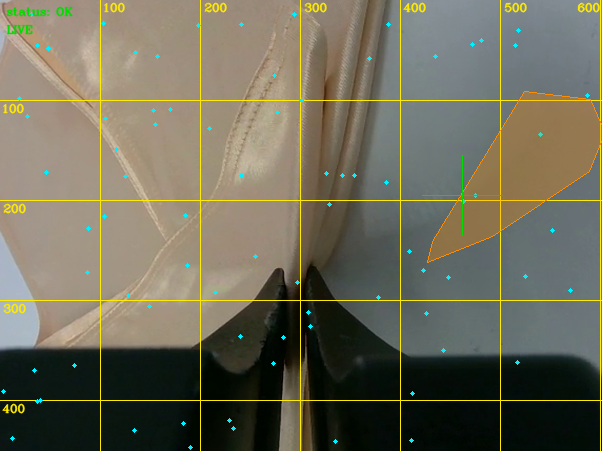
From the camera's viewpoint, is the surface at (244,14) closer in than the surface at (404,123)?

Nope.

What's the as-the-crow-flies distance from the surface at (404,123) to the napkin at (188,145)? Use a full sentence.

The straight-line distance between the surface at (404,123) and the napkin at (188,145) is 3.8 inches.

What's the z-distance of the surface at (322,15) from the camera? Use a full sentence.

The depth of the surface at (322,15) is 5.3 inches.

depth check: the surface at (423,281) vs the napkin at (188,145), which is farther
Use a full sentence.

Seen from the camera, of the surface at (423,281) and the napkin at (188,145) the further one is the napkin at (188,145).

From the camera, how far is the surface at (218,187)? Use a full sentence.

From where the picture was taken, the surface at (218,187) is about 6.8 inches away.

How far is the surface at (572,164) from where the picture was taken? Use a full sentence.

The z-distance from the camera to the surface at (572,164) is 4.1 inches.

